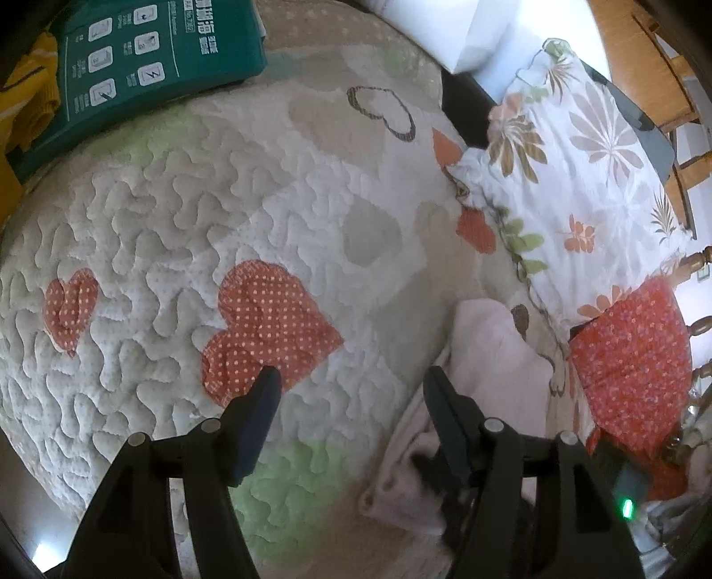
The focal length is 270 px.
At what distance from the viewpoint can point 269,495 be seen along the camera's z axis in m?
0.130

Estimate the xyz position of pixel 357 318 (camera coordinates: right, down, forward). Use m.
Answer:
(0.004, 0.015, 0.201)

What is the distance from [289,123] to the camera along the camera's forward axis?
0.202 metres

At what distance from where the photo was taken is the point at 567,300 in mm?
378

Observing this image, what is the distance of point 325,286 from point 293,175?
0.091 metres

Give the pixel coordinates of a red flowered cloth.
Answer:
[632,356]

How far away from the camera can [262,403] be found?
0.091 metres

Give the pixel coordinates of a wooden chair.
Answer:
(658, 66)

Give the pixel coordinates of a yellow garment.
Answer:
(28,101)

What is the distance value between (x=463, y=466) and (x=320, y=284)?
0.151 m

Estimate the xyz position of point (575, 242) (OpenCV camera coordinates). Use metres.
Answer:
(0.357, -0.090, 0.323)

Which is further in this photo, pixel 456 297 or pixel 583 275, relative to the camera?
pixel 583 275

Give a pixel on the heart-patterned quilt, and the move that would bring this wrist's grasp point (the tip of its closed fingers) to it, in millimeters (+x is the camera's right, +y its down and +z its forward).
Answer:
[200,199], offset (-98, -99, 19)

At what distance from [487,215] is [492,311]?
0.174 m

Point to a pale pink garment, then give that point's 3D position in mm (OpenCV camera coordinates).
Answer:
(490, 346), at (146, 51, 262)

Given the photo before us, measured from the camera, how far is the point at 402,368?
219 mm

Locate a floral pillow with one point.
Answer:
(578, 155)

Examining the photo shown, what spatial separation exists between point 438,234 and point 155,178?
0.273m

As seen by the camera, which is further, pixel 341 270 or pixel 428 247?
pixel 428 247

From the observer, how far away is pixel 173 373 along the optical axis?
0.123m

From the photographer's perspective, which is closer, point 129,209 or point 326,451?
point 129,209

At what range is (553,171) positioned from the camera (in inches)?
12.02

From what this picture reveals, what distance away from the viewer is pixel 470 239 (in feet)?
1.068
